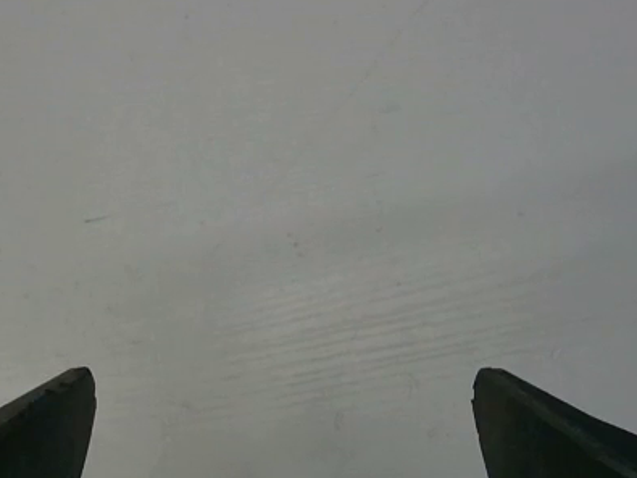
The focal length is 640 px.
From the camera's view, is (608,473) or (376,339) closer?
(608,473)

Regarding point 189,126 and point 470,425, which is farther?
point 189,126

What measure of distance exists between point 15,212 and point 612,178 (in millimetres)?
267

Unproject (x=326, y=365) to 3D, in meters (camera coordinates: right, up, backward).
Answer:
(0.003, -0.053, -0.262)

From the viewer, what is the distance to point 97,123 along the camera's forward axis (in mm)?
301

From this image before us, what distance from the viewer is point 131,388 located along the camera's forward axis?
26.2cm

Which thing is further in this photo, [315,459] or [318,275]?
[318,275]

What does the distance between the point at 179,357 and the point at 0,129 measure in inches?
5.65

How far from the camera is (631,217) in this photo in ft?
0.91

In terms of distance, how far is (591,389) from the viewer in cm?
25.4

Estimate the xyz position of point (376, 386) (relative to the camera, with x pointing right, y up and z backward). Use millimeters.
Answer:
(24, -61, -258)

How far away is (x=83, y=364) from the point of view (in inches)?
10.46

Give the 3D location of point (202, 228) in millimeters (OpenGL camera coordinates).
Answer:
(-52, 4, -283)

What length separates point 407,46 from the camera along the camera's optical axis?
0.31 meters

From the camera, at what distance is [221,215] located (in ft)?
0.93

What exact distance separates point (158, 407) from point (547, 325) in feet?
0.54

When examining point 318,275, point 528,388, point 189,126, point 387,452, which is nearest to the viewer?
point 528,388

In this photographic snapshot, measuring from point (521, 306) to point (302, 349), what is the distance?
0.306ft

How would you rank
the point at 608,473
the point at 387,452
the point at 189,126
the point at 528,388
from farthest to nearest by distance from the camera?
the point at 189,126 > the point at 387,452 > the point at 528,388 > the point at 608,473

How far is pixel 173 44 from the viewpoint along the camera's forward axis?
1.022ft

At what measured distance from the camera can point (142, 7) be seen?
0.32 meters

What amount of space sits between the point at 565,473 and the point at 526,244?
0.605ft
